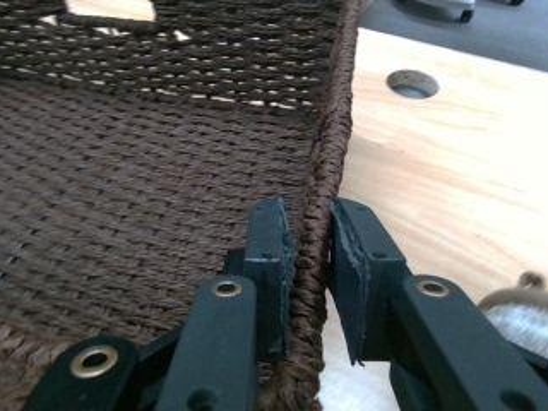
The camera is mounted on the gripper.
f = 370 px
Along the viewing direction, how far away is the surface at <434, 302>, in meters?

0.065 meters

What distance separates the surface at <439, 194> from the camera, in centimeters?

27.1 centimeters

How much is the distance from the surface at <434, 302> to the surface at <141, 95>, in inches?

12.1 inches

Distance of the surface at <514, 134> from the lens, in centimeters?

31.2 centimeters

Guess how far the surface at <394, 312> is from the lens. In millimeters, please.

71 millimeters

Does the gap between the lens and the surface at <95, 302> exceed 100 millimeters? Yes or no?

yes

